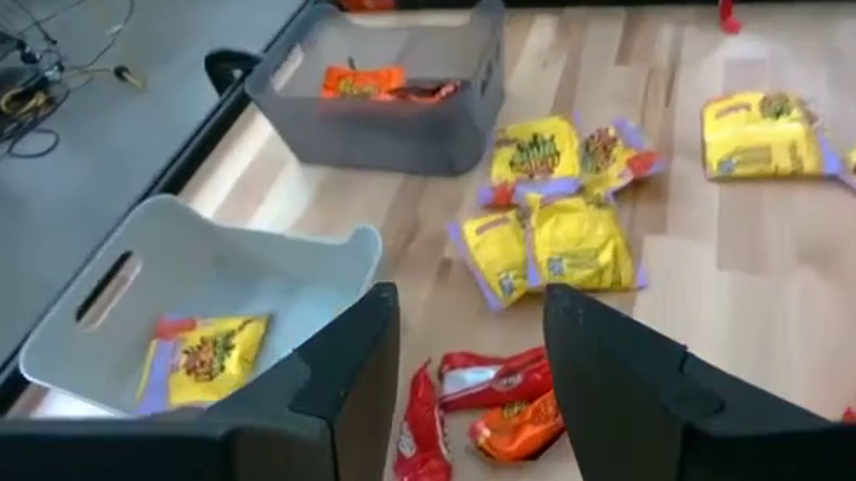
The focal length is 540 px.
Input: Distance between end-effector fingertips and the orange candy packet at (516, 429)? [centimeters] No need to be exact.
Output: 20 centimeters
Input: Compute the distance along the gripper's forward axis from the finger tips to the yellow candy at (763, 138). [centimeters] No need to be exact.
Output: 27 centimeters
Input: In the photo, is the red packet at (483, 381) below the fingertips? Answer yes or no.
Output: yes
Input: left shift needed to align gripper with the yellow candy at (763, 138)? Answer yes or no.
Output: no
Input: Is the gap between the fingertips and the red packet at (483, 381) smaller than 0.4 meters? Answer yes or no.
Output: yes
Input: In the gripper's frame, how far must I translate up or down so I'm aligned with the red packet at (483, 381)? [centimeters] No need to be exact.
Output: down by 14 centimeters
